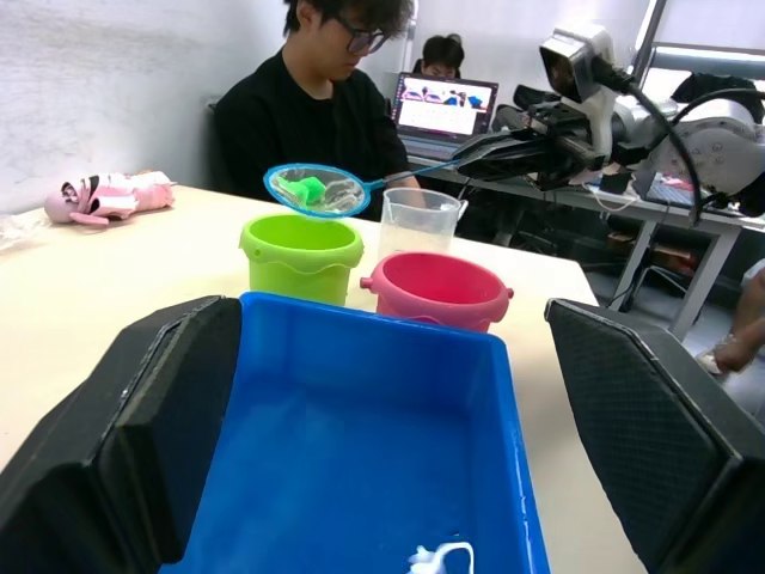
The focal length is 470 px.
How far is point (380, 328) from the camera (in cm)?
33.2
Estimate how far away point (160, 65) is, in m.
0.797
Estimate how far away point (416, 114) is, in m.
1.425
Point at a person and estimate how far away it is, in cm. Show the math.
Location: (316, 96)
Edge pixels: (219, 100), (384, 100)
Size in the image = 384 - 219 = 165 px
Actual size ≈ 36.0 cm
Distance from the camera = focal length · actual size / size in the image = 470 · 36.0 / 165 = 102.5 cm
